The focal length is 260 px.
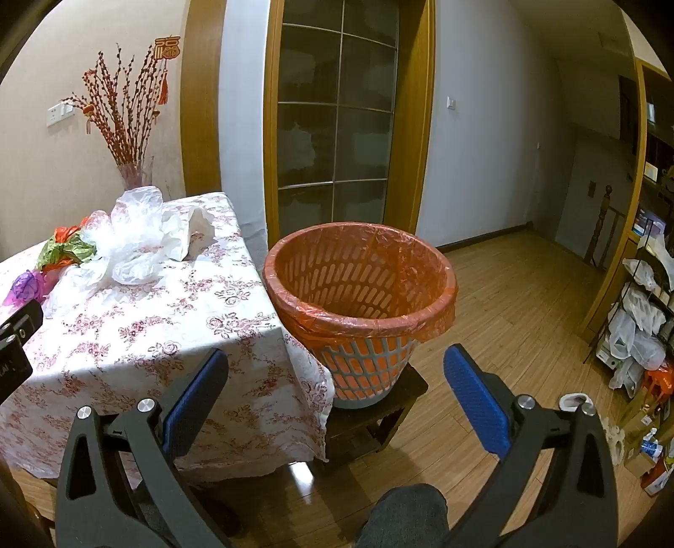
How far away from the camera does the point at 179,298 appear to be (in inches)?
10.41

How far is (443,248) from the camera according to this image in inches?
82.31

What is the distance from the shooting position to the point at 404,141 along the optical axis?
1533 millimetres

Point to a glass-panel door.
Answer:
(337,126)

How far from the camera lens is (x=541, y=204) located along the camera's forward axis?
307.7 cm

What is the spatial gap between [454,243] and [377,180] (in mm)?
948

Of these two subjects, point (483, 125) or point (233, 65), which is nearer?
point (233, 65)

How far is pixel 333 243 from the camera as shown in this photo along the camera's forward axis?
0.492 meters

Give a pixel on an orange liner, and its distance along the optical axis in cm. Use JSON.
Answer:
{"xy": [362, 278], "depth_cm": 53.2}

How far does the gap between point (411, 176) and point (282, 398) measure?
161.0cm

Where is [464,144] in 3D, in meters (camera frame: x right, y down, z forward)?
(0.977, -0.989, 1.634)

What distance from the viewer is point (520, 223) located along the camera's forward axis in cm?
284.8

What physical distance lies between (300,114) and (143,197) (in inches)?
49.23

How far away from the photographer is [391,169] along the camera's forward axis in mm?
1707

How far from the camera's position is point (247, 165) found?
102.2 cm

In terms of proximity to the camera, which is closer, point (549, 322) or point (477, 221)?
point (549, 322)

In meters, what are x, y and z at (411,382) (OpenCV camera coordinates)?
(0.162, 0.234, 0.513)

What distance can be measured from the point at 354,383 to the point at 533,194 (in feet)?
12.579

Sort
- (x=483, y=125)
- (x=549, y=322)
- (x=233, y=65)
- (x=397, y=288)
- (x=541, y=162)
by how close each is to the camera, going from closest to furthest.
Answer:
(x=397, y=288)
(x=233, y=65)
(x=549, y=322)
(x=483, y=125)
(x=541, y=162)
